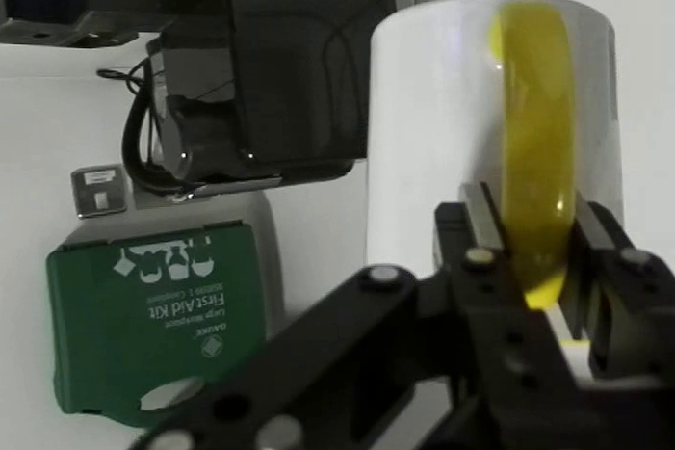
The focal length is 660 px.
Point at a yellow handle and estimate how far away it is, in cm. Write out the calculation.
Pixel: (529, 35)
Opposite edges: (503, 156), (574, 151)
Apparent size = √((574 - 503)² + (156 - 151)²) = 71 px
Physical size ≈ 1.6 cm
Distance = focal length × physical size / apparent size = 660 × 1.6 / 71 = 14.9 cm
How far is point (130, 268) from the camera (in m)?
1.141
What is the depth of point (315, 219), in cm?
121.7
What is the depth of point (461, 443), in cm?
8.0
